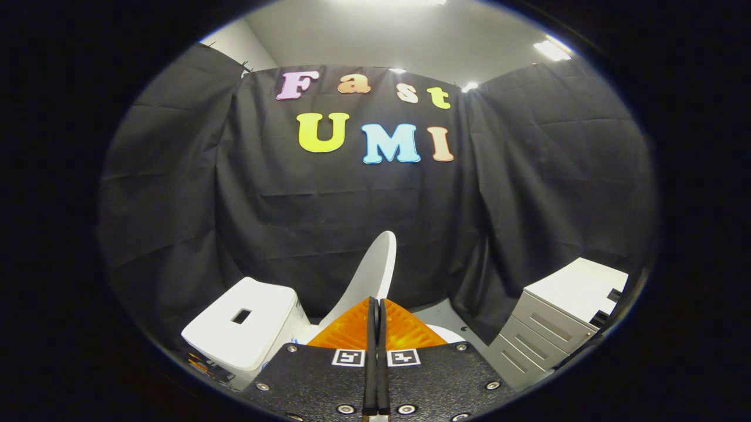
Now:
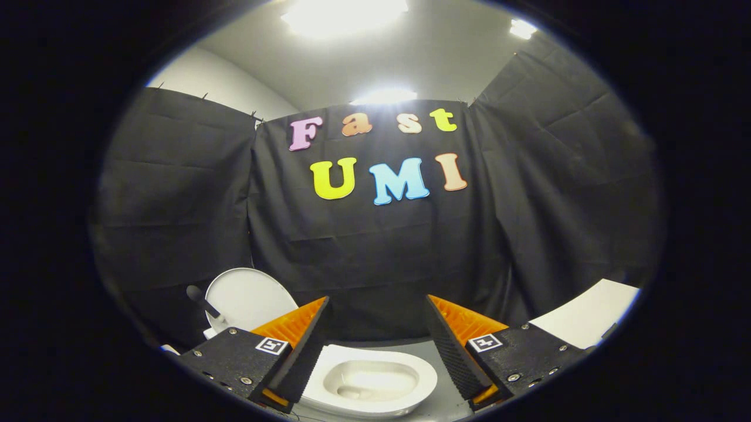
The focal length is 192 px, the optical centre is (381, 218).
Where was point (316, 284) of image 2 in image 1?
[291, 249]
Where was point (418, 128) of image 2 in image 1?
[414, 99]
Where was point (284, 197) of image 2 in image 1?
[262, 147]
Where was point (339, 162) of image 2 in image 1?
[330, 115]
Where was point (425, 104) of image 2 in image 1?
[423, 80]
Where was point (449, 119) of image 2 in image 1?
[444, 98]
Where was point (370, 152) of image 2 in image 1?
[364, 111]
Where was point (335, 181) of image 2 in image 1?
[323, 134]
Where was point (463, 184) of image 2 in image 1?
[450, 157]
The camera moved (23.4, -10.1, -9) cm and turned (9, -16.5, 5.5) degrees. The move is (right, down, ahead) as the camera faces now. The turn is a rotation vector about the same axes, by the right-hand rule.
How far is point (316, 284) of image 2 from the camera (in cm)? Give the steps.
In image 1: (291, 249)
Lens distortion: too large to triangulate
Depth ~ 114.5 cm
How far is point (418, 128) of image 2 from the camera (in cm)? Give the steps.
In image 1: (414, 99)
Lens distortion: too large to triangulate
Depth ~ 136.2 cm
